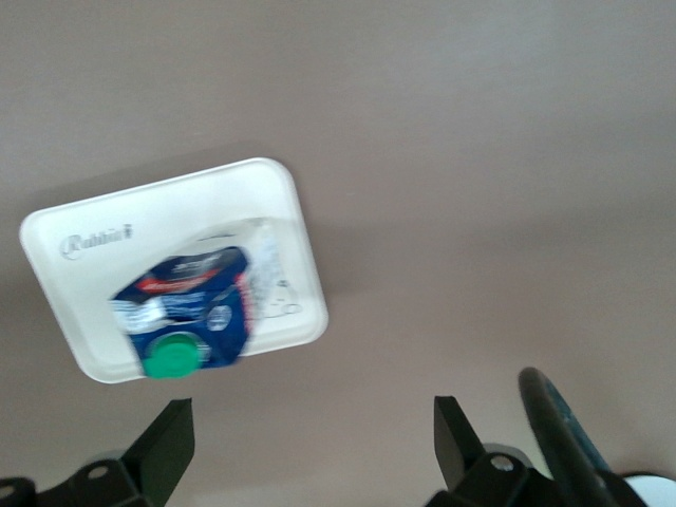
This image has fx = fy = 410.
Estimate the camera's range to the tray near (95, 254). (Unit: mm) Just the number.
450
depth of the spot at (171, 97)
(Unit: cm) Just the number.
41.1
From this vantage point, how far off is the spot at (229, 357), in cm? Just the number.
28.2
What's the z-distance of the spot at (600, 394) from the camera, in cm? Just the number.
51.8
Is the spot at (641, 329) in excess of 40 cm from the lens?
yes
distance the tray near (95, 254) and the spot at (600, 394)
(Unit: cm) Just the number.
63.4
